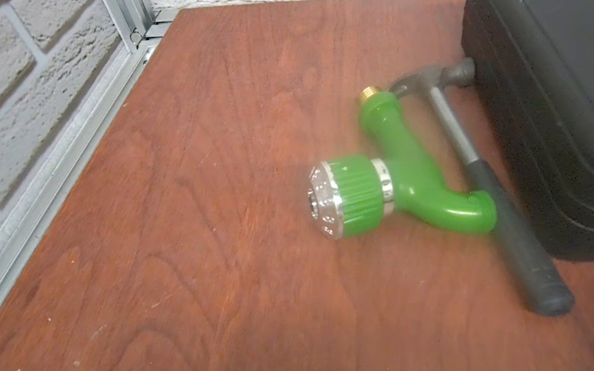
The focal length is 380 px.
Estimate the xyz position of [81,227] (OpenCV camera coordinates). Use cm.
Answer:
(-14.3, 2.7, 26.5)

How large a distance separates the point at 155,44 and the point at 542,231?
39.6cm

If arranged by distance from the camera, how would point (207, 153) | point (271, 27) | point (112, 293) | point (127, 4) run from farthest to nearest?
point (127, 4), point (271, 27), point (207, 153), point (112, 293)

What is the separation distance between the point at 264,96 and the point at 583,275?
24.7cm

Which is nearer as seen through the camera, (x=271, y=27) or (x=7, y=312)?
(x=7, y=312)

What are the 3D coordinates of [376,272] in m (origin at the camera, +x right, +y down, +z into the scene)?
(0.043, 0.044, 0.201)

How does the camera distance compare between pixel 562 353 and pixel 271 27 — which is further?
pixel 271 27

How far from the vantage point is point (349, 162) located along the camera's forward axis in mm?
194

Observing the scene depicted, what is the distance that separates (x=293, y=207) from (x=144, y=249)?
0.095m

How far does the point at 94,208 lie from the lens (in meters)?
0.274

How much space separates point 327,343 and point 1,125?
0.288 m

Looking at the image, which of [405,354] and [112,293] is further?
[112,293]

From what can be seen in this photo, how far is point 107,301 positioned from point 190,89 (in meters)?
0.184

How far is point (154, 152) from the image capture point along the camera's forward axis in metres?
0.300

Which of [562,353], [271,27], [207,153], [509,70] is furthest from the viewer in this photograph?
[271,27]

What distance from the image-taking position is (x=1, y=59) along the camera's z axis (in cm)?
30.4

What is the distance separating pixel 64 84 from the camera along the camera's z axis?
0.361 metres

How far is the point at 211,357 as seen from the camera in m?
0.194

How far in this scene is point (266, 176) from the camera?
0.266 metres

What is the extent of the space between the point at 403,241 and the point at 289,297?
6.8cm

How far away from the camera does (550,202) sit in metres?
0.166

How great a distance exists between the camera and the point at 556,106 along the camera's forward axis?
0.159 metres

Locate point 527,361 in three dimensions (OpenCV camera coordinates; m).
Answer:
(0.099, 0.071, 0.157)
